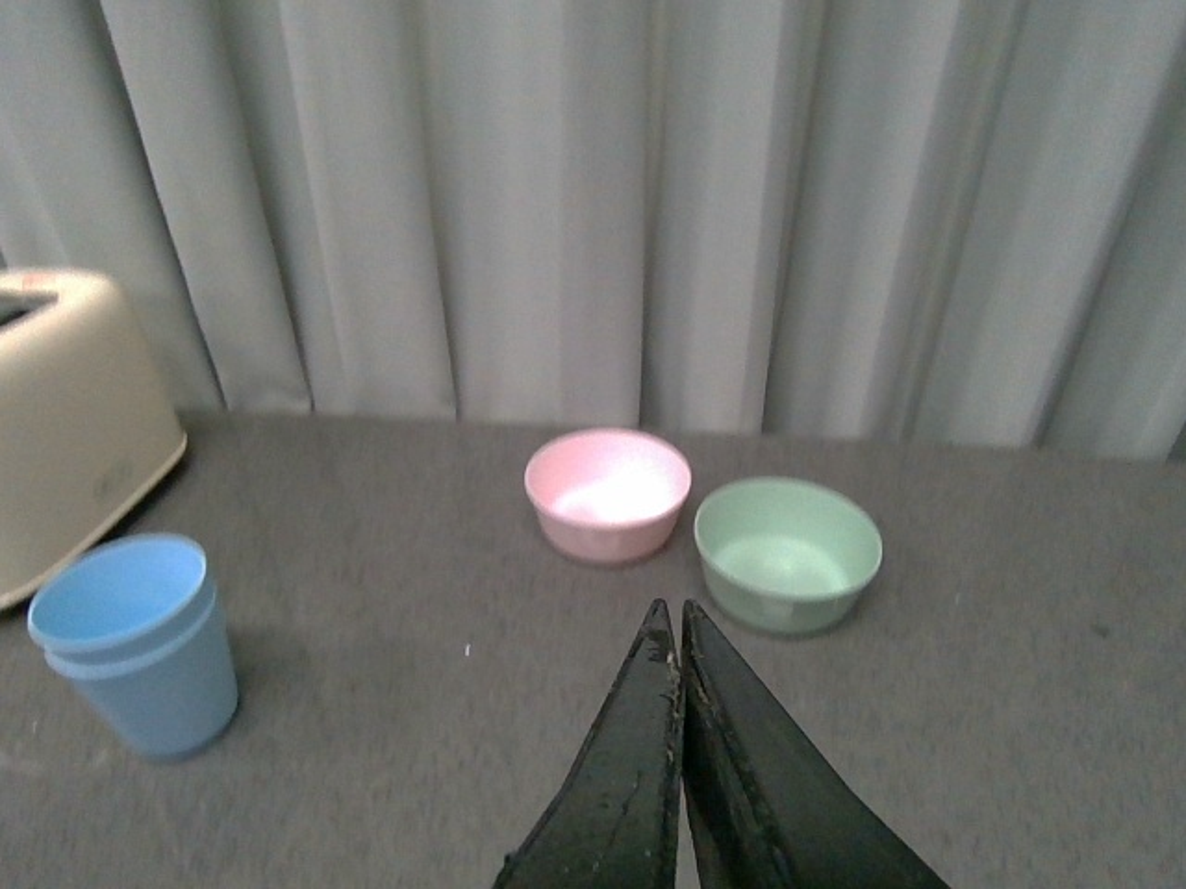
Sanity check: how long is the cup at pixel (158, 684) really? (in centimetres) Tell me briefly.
Best guess, 11.6 centimeters.
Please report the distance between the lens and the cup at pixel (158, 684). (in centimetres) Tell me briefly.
Roughly 35.3 centimeters.
